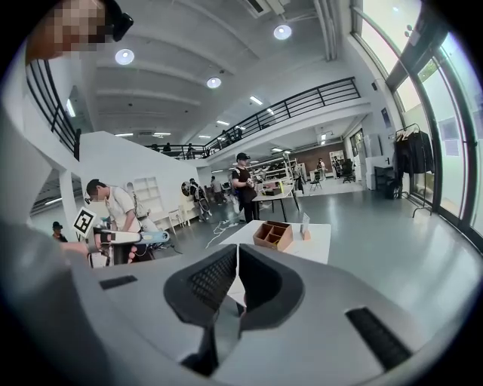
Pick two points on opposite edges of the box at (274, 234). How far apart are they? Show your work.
Real size ≈ 24.0 cm
Edge pixels: (256, 230), (293, 239)
Size in pixels = √((293 - 256)² + (239 - 230)²) = 38 px
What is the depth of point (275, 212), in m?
3.106
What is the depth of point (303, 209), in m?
2.857
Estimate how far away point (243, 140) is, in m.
4.598
